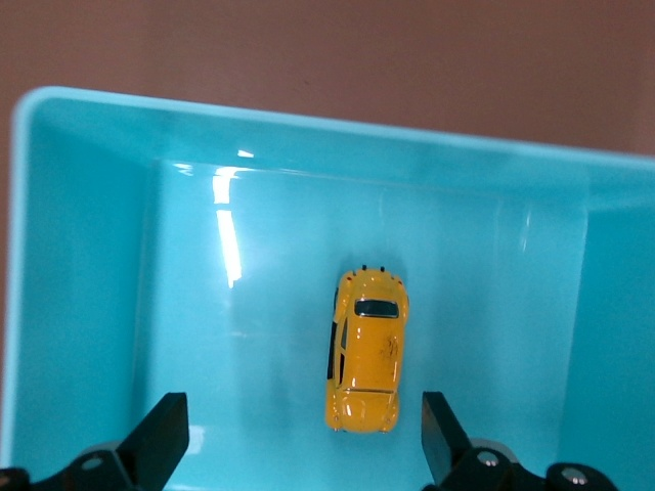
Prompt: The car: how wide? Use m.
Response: 0.040 m

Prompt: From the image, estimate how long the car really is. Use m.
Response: 0.091 m

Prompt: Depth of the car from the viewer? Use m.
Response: 0.215 m

